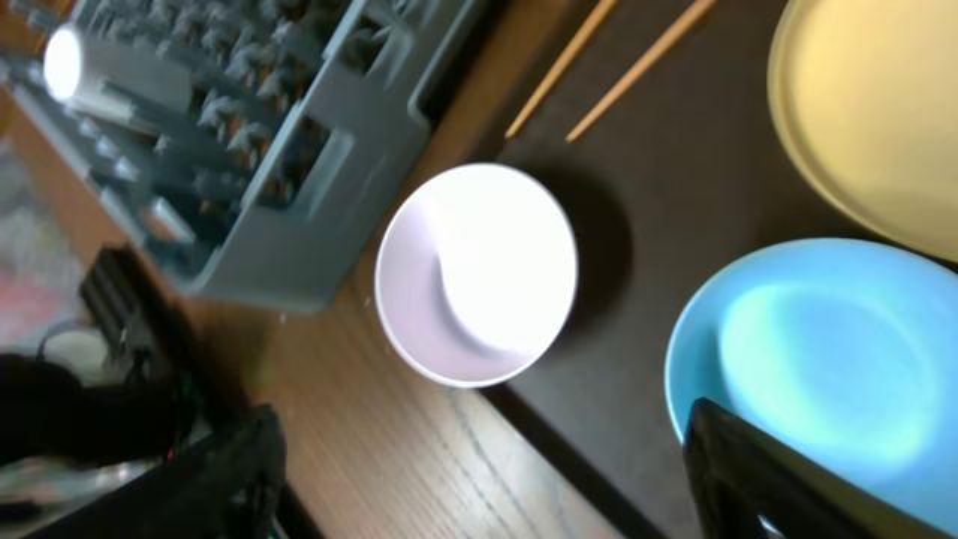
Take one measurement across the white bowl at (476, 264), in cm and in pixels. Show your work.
Actual size ≈ 12.1 cm
Edge pixels: (426, 374), (526, 175)
Size in the image = √((526 − 426)² + (374 − 175)²) = 223 px
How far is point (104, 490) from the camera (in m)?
0.321
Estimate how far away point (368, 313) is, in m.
0.345
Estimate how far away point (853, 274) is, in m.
0.200
